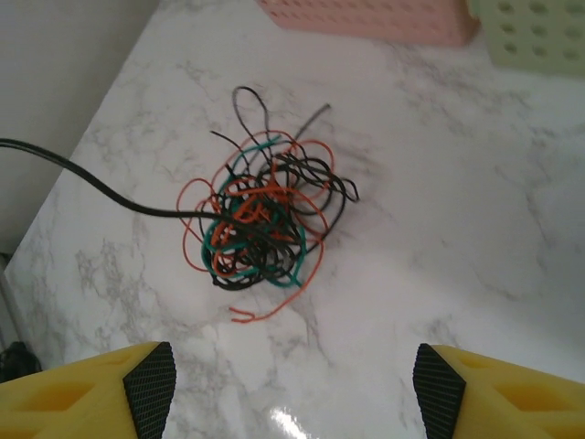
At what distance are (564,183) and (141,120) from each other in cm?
43.6

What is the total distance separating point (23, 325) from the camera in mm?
446

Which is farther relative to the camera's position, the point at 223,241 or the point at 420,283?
the point at 223,241

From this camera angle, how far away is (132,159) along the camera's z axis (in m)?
0.430

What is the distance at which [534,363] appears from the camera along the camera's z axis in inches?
6.66

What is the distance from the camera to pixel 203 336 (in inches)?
11.17

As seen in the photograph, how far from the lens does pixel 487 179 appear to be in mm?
206

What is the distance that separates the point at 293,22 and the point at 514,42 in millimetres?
195

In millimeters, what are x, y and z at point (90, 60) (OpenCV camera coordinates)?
(-311, -248, 549)

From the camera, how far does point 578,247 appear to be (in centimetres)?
17.4

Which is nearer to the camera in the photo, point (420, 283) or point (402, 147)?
point (420, 283)

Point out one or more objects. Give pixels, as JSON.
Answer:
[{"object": "cables", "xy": [260, 224]}, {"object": "black strand", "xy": [92, 183]}]

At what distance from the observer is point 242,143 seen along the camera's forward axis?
0.331 m

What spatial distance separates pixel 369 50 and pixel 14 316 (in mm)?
529

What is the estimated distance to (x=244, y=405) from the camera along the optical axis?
245 millimetres

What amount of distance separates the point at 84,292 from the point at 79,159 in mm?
216

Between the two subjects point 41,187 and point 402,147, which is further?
point 41,187

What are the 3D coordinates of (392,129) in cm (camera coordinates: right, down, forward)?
(7.0, -6.5, 25.1)
